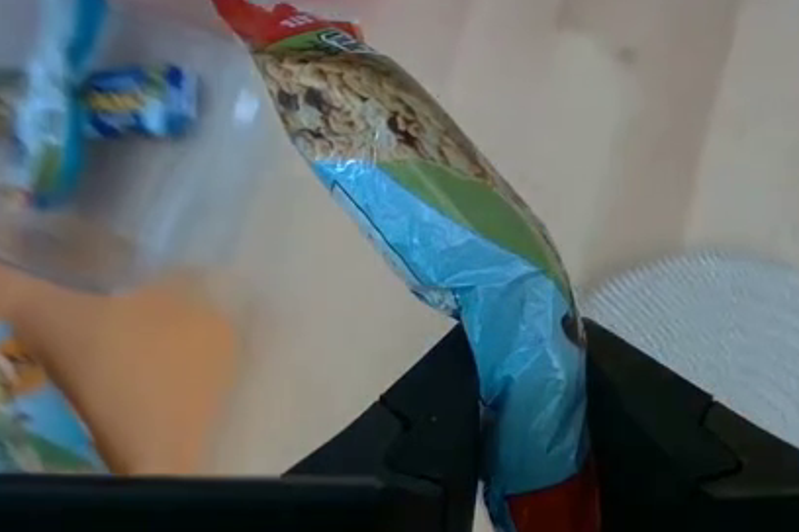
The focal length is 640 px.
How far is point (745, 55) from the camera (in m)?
0.362
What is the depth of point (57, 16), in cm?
32.0
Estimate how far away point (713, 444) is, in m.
0.063
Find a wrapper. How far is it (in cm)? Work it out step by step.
Location: (451, 227)
Edge pixels: (330, 22), (597, 525)
Size in the image = sqrt((597 - 330)^2 + (525 - 22)^2) = 569 px
Real size: about 8.2 cm
Distance = focal length * real size / size in the image = 640 * 8.2 / 569 = 9.2 cm
